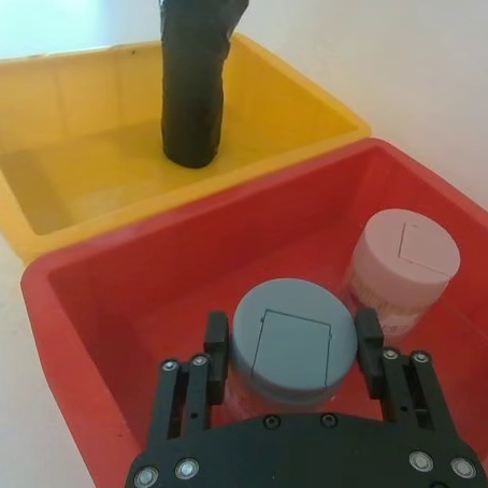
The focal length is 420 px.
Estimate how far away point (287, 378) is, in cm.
15.6
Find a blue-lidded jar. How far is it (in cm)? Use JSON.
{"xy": [292, 344], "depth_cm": 16.2}
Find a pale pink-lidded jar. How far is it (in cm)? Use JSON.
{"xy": [402, 261], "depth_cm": 19.8}
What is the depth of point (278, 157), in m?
0.258
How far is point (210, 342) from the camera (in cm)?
15.8
